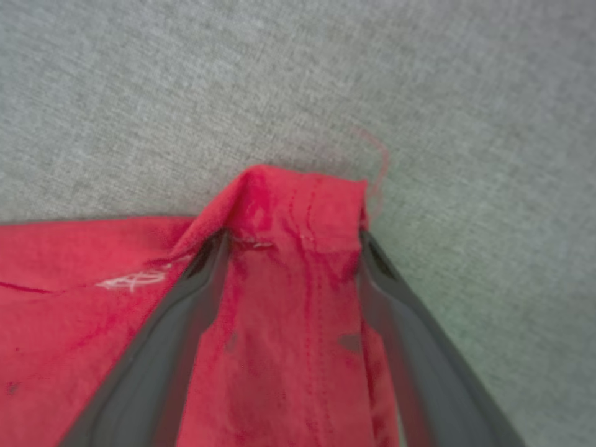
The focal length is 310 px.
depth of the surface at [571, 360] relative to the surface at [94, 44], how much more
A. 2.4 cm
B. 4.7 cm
A.

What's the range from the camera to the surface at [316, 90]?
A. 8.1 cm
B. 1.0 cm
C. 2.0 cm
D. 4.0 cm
A.

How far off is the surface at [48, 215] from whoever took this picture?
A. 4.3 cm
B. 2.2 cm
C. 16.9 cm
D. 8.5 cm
D.

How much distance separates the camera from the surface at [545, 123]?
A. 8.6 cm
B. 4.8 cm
A.

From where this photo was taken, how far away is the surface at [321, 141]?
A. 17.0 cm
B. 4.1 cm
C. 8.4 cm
C.

